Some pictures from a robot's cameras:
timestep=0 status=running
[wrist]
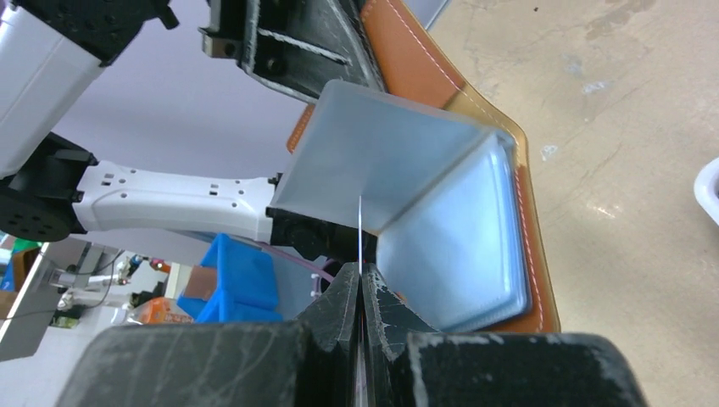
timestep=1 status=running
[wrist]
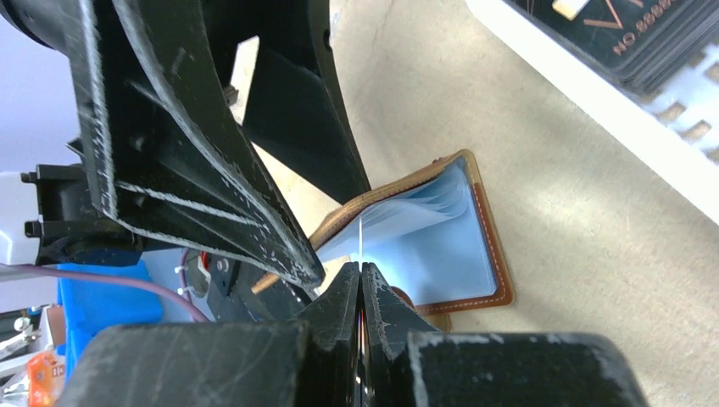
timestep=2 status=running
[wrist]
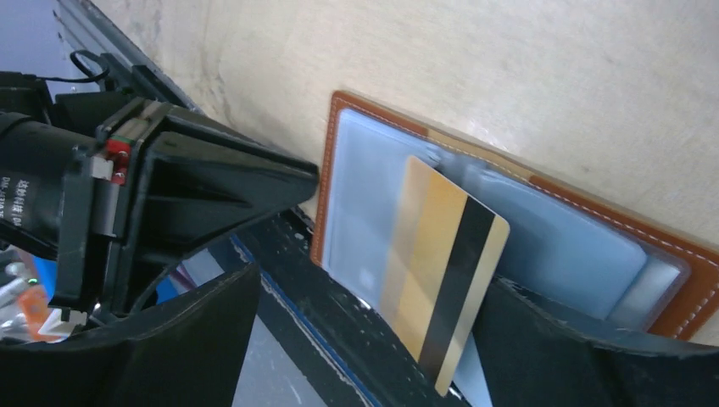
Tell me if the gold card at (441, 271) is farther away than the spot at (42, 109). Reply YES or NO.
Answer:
NO
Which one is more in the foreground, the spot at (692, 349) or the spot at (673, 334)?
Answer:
the spot at (692, 349)
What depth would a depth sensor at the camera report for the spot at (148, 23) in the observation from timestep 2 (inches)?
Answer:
12.3 inches
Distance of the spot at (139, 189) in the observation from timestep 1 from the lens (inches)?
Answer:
4.9 inches
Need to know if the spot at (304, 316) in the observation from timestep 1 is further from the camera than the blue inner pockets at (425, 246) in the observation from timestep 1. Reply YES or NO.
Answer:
NO
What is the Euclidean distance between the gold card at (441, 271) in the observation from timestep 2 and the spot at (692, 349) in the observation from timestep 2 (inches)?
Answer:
3.2 inches
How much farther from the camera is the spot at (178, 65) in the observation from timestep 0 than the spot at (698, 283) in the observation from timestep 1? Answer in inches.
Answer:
18.1 inches
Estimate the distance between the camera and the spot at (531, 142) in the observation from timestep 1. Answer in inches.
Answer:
6.3 inches
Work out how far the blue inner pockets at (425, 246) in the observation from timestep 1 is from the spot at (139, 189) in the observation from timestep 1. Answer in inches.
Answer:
5.3 inches
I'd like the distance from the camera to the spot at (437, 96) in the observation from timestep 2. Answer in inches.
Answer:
5.7 inches
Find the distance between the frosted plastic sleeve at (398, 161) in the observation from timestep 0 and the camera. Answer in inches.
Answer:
5.6 inches
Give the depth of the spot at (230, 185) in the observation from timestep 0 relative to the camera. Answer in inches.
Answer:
16.5 inches
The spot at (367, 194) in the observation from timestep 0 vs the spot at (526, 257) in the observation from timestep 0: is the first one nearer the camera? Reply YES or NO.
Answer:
NO
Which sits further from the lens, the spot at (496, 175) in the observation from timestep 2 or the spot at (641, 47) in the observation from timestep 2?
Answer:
the spot at (496, 175) in the observation from timestep 2
